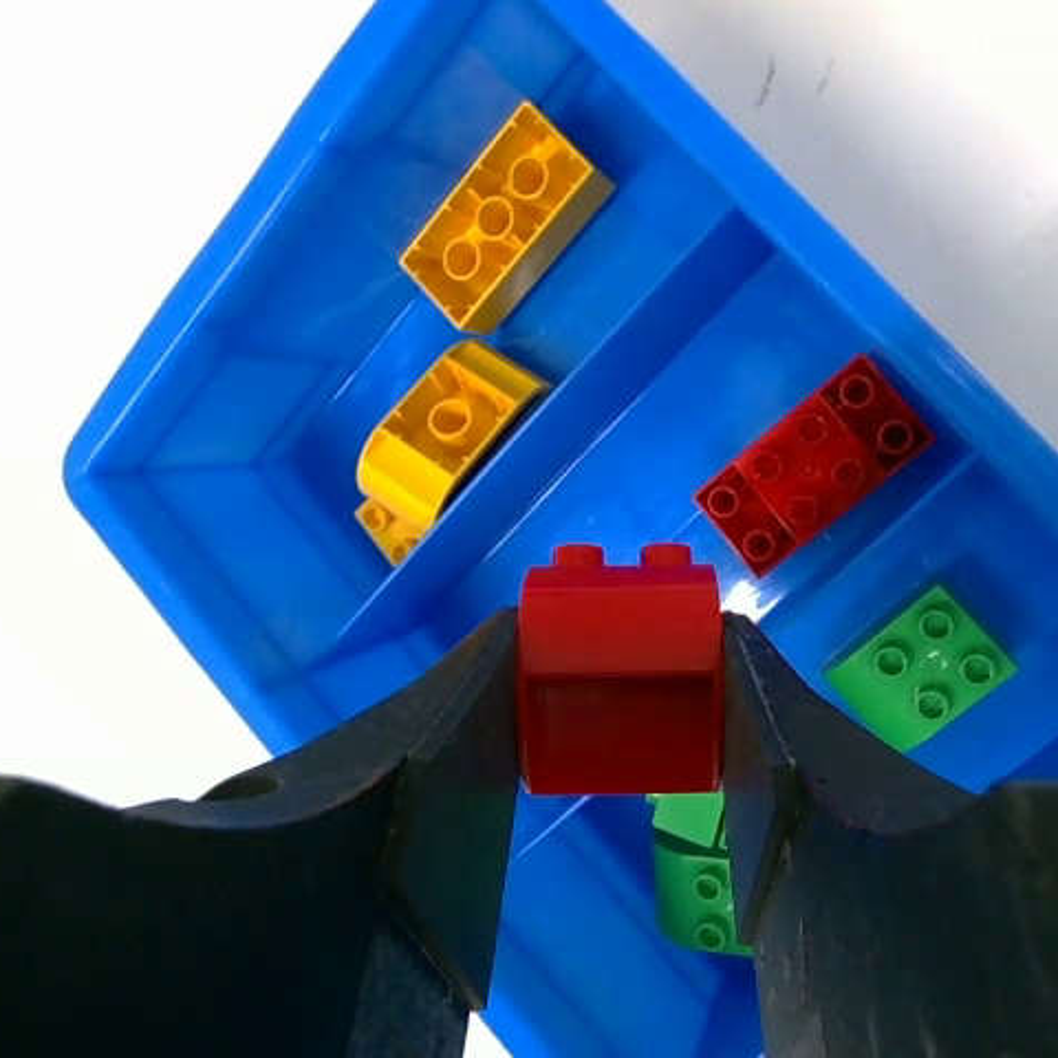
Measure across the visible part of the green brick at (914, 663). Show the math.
True span ≈ 3.1 cm
Endpoints: (886, 627), (956, 717)
Span in the image = √((956 - 886)² + (717 - 627)²) = 114 px
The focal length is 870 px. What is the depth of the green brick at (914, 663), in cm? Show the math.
Distance = focal length × true span / span in the image = 870 × 3.1 / 114 = 23.7 cm
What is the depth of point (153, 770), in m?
0.360
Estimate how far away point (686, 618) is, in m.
0.134
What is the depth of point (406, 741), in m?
0.089
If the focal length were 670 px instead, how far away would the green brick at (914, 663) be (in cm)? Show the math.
Distance = focal length × true span / span in the image = 670 × 3.1 / 114 = 18.2 cm
